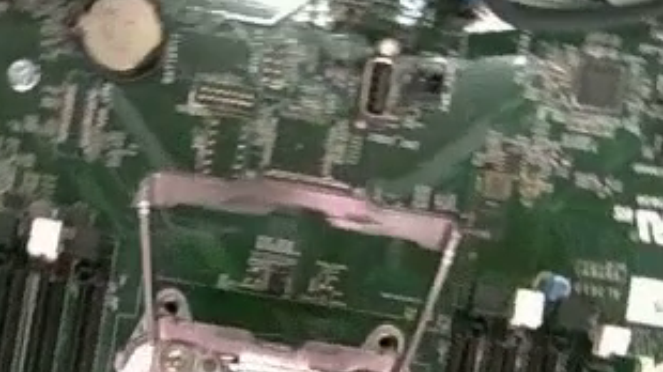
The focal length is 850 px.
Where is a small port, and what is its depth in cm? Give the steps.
Position in the image: (375, 95)
Opposite edges: (374, 117), (380, 59)
Size in the image = sqrt((380 - 374)**2 + (117 - 59)**2) = 58 px
Real size ~ 1.4 cm
Depth = focal length * real size / size in the image = 850 * 1.4 / 58 = 20.5 cm
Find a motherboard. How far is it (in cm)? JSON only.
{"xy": [276, 208], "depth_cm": 21.8}
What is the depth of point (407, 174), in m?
0.219
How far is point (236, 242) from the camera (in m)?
0.217
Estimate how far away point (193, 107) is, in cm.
21.8
